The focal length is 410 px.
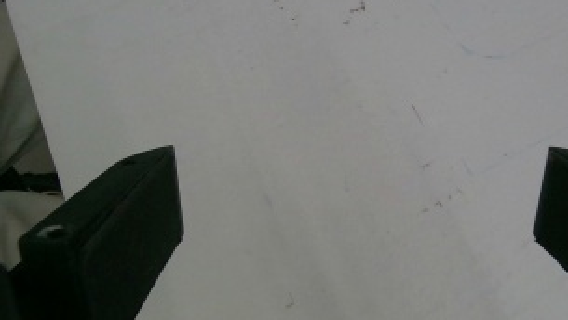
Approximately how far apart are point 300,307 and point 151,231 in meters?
0.187

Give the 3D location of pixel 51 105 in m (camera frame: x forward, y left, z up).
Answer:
(0.281, 0.155, 0.037)

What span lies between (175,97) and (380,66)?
152 mm

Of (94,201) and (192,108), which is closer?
(94,201)

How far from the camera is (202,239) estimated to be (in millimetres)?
259

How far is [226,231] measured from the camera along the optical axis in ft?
0.858

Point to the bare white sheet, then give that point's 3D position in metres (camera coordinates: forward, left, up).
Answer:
(345, 149), at (0.280, -0.043, 0.007)

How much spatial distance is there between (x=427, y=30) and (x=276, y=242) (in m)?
0.203

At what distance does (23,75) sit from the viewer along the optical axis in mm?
439

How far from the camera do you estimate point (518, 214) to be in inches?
10.64

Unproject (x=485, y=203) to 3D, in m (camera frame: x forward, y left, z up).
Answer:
(0.272, -0.140, -0.031)

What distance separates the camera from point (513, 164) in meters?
0.281

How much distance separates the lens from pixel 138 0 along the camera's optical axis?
308 millimetres

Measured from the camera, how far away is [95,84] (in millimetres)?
287

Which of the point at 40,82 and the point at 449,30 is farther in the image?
the point at 449,30

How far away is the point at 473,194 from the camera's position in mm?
274

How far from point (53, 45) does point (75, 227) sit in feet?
0.916

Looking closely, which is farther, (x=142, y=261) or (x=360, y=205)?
(x=360, y=205)
